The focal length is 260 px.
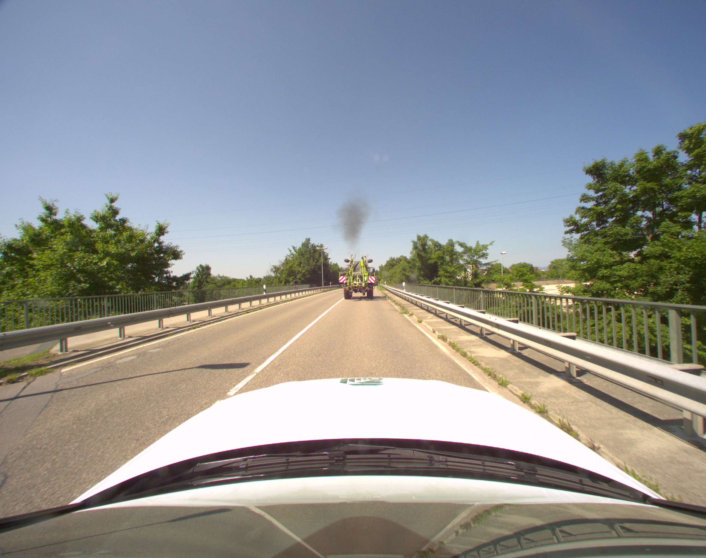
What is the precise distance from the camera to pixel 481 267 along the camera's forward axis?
2347cm

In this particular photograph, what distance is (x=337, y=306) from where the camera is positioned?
1563cm

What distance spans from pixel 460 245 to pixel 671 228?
1108 cm

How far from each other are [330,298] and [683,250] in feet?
65.3

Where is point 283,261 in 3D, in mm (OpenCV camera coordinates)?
(-13550, -2941, 48393)

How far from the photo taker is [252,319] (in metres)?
10.9

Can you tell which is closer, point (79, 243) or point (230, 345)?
point (230, 345)

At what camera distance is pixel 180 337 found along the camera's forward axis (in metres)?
7.59

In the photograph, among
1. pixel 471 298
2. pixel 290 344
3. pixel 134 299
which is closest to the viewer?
pixel 290 344

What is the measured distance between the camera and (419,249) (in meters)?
25.2

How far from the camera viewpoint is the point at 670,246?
37.8 ft

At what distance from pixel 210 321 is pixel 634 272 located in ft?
78.2

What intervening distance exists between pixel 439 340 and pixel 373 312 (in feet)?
19.3

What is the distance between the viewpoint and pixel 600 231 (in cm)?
1573

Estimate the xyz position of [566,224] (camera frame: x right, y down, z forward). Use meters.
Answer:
(14.63, -3.65, 18.55)

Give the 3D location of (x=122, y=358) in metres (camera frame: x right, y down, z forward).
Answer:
(-5.11, 1.73, 5.74)

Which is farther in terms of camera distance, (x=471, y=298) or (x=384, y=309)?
(x=384, y=309)

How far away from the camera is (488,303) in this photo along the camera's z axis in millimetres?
7879

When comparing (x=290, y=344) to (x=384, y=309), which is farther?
(x=384, y=309)

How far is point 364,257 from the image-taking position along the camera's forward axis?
18571mm

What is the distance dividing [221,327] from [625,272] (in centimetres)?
1985

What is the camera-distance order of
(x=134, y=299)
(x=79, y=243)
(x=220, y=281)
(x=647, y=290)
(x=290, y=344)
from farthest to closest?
1. (x=220, y=281)
2. (x=79, y=243)
3. (x=647, y=290)
4. (x=134, y=299)
5. (x=290, y=344)

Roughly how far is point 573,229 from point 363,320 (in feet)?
59.4
